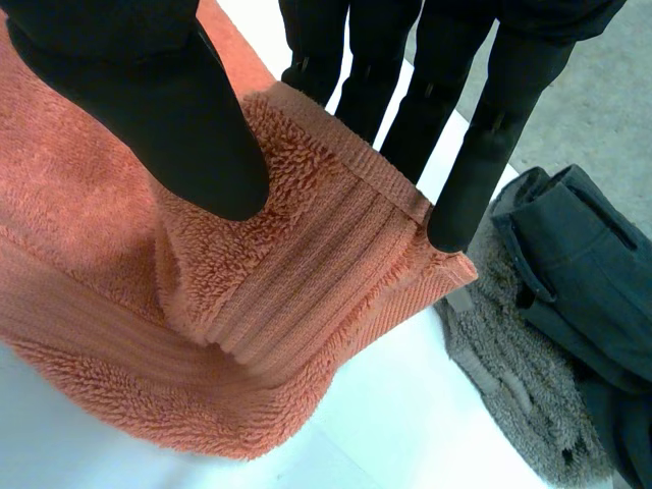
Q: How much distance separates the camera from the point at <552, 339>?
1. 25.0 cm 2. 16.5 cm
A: 1.
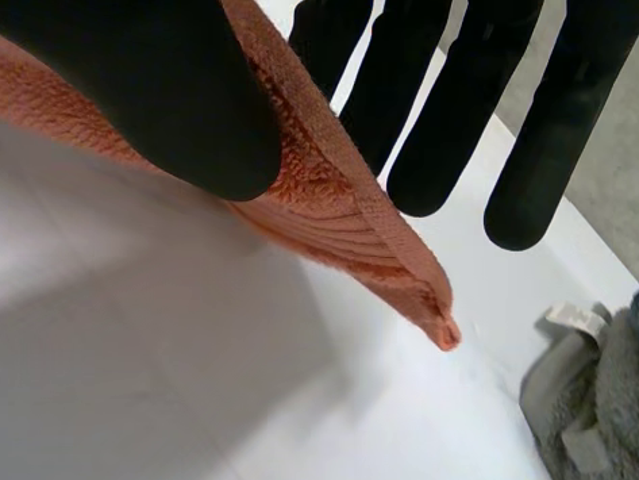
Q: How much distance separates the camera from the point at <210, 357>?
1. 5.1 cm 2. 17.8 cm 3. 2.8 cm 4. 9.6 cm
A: 2.
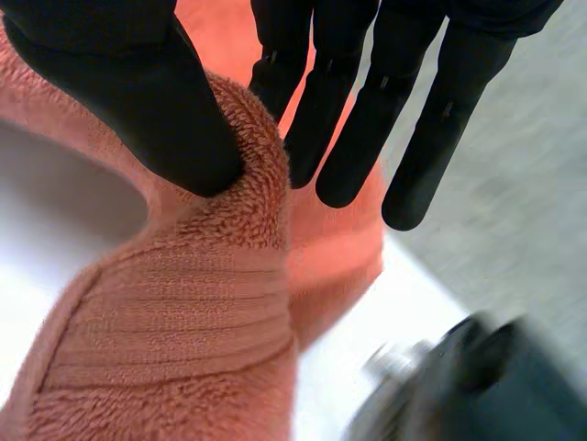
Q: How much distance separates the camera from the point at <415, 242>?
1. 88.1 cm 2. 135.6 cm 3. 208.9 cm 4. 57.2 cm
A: 4.
